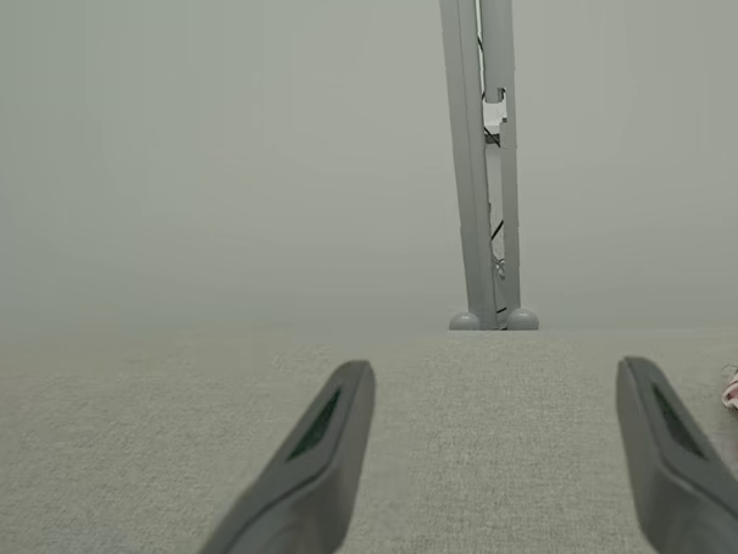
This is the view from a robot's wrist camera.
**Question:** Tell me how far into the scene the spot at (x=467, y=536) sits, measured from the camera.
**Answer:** 25.0 centimetres

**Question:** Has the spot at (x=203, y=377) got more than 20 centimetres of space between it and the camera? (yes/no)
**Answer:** yes

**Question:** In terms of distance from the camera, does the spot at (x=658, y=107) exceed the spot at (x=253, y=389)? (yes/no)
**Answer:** yes

